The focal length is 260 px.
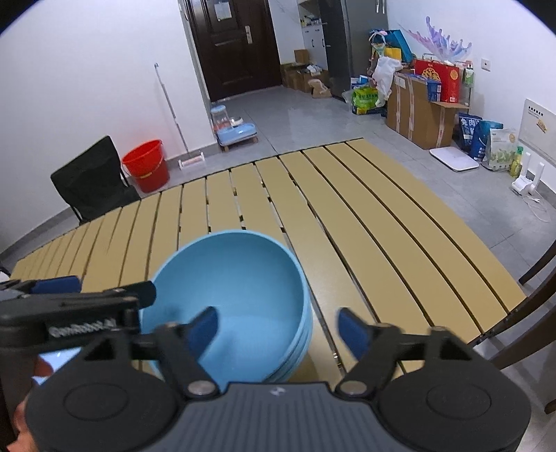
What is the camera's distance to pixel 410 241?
33.6 centimetres

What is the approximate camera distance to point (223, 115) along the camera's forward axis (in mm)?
1691

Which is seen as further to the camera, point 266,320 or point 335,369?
point 335,369

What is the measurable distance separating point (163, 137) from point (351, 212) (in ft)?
5.71

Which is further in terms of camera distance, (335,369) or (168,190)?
(168,190)

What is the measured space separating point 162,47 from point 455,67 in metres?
1.92

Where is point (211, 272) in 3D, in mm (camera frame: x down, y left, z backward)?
(18, 57, -208)

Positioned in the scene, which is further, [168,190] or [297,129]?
[297,129]

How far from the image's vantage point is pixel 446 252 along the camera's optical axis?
30.9cm

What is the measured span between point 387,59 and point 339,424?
204.1 centimetres

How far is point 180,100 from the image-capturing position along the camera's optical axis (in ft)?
4.84

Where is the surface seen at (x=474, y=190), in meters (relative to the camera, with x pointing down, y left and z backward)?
(-0.339, -1.097, -1.122)

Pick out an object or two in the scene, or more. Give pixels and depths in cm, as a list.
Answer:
- red bucket (146, 168): 147.7 cm
- slatted wooden table (365, 222): 37.5 cm
- black chair (93, 184): 96.2 cm

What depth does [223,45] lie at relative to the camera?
2.82 m

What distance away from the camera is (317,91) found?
2.62 m

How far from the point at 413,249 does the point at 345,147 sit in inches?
13.29

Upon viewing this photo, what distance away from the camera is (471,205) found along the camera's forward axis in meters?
1.05

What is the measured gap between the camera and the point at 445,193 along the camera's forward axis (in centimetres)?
114.3
